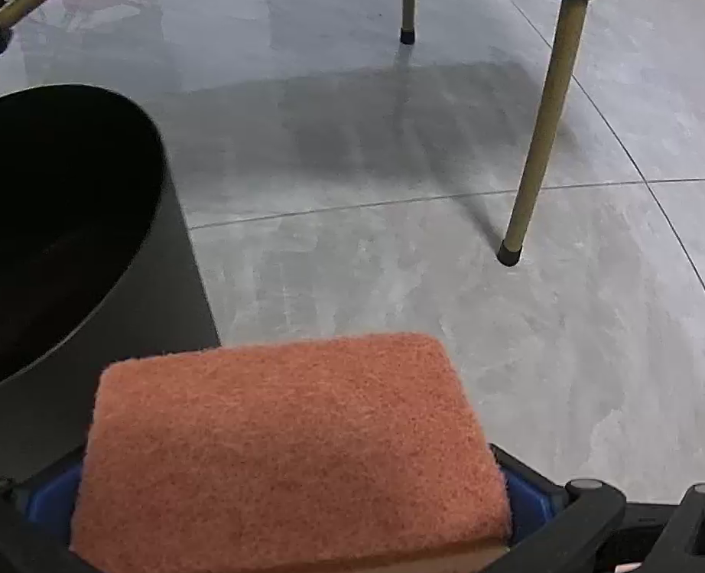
Prompt: Which one's nearer, pixel (125,417) or pixel (596,547)?
Response: Pixel (596,547)

Prompt: How far is pixel (576,441) away from pixel (572,298)?
Response: Roughly 14.9 cm

Prompt: Give the depth of pixel (329,333) relative to the camera.
Response: Roughly 51.3 cm

Prompt: distance from pixel (486,291) to pixel (525,377)?
Response: Roughly 9.5 cm

Prompt: Distance of pixel (486,291) from the lens?
Response: Roughly 54.4 cm

